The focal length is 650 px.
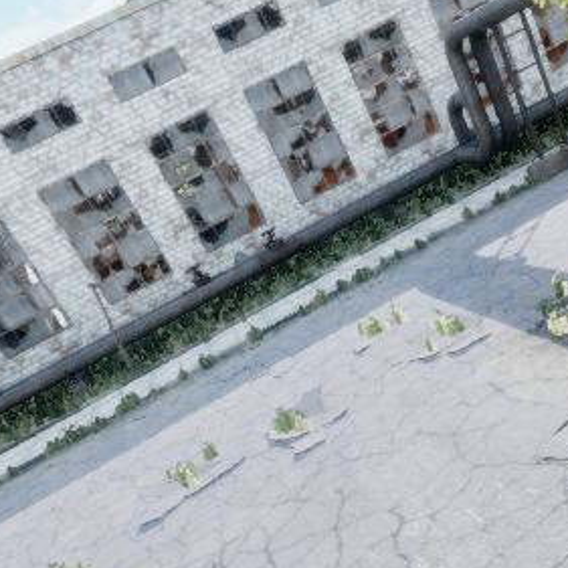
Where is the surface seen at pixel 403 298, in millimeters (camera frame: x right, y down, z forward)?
(3023, 380, 15898)

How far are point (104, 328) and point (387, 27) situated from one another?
30.1m

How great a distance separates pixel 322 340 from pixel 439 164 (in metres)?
12.0

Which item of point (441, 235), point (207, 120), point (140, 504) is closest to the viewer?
point (140, 504)

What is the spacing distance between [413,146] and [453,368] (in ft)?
66.0

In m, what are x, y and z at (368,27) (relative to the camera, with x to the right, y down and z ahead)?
(3.77, -10.76, 28.32)

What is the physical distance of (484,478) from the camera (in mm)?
7643

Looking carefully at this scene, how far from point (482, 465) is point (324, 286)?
13.4 meters

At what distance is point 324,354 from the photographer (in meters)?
14.9

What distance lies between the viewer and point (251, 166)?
2823 cm

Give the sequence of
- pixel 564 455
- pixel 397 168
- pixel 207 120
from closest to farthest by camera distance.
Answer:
pixel 564 455, pixel 397 168, pixel 207 120

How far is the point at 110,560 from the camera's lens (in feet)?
35.4

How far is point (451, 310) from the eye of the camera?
44.2 ft

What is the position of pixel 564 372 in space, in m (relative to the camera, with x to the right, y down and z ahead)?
(4.12, 1.30, 8.91)

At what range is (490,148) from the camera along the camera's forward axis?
2245cm

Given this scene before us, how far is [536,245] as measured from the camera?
14.6 metres

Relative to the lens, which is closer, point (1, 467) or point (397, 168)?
point (1, 467)

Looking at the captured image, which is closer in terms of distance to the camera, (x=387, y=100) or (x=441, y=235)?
(x=441, y=235)

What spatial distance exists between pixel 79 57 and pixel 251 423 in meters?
18.9

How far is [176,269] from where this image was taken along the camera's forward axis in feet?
92.6

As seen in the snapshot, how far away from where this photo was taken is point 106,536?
11.7 meters

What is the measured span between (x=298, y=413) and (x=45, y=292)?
3546 cm

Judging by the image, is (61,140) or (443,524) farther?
(61,140)
